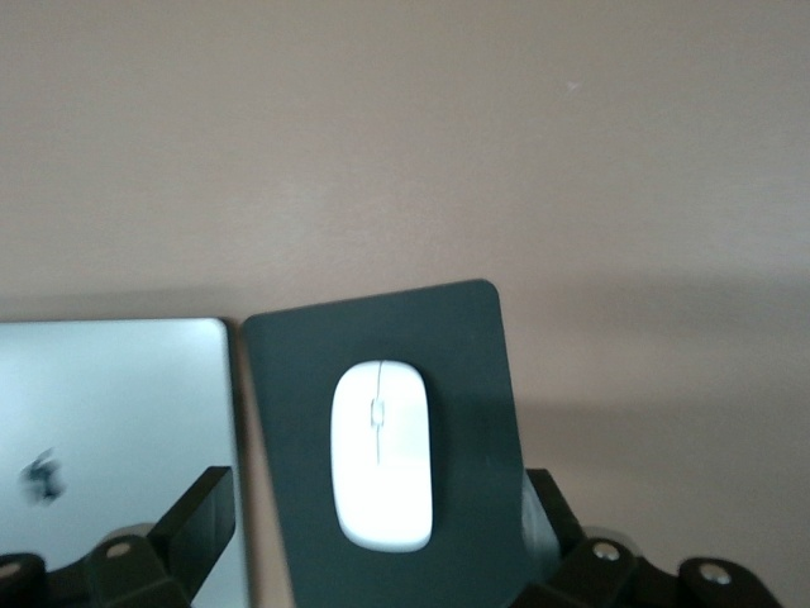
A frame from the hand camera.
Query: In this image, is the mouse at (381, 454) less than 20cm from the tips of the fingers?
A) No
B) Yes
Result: B)
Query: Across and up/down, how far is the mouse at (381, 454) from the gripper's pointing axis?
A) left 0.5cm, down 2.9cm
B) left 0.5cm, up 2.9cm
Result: A)
